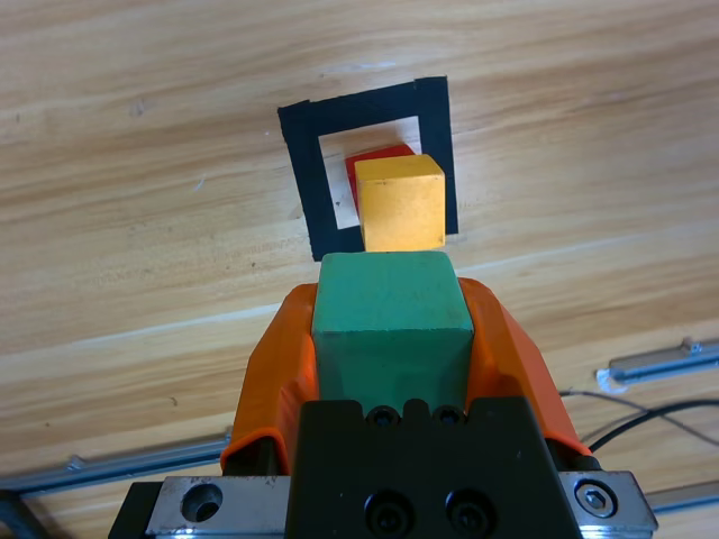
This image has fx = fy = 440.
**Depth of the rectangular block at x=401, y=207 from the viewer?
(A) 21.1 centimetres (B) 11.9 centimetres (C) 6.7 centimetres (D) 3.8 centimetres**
(A)

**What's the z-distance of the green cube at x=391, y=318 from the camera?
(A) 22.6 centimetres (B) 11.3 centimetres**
(B)

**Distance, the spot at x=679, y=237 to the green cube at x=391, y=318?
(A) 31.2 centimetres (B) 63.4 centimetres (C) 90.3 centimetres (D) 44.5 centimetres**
(A)

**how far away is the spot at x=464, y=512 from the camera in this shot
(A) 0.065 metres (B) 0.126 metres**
(A)

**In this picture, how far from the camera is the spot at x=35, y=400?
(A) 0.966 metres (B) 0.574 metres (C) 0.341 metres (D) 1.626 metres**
(C)

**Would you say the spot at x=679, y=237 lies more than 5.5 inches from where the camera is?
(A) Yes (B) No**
(A)

